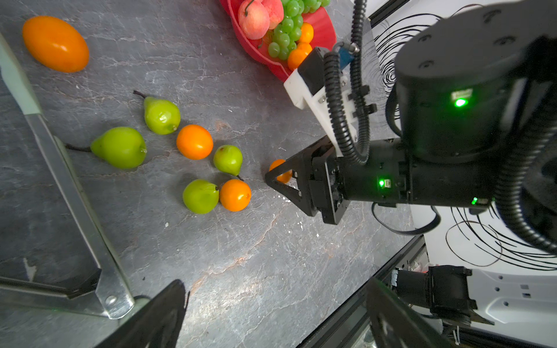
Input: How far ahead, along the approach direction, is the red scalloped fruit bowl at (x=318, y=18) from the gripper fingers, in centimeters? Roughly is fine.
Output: About 38cm.
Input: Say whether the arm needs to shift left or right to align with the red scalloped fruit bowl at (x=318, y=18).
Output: Right.
